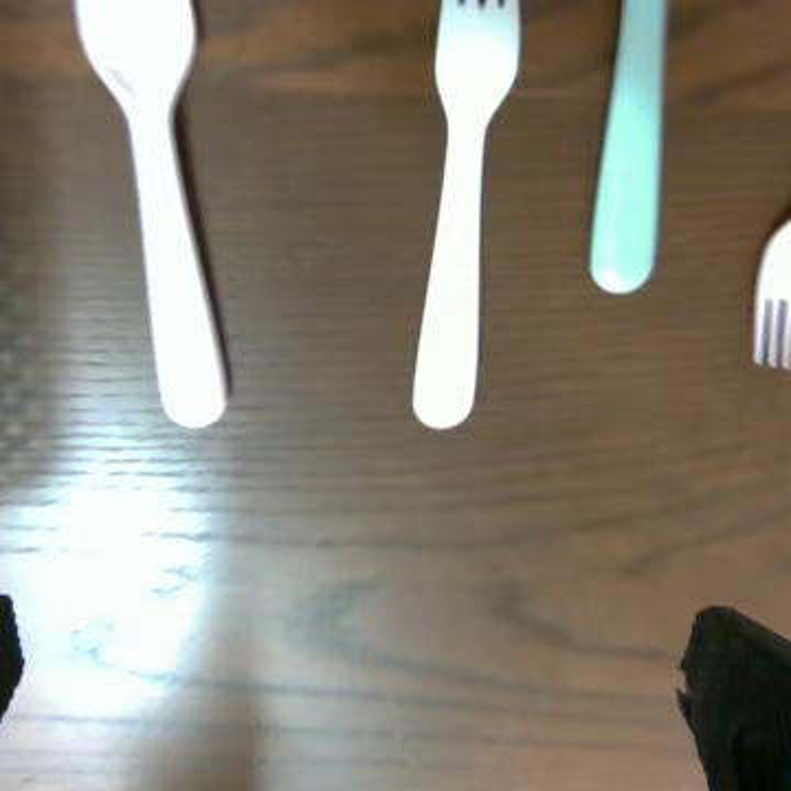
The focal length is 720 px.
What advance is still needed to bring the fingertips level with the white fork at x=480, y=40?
175mm
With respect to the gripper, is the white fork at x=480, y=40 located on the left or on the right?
Right
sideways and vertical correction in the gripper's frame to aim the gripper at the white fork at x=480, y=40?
Right by 41mm, then up by 79mm
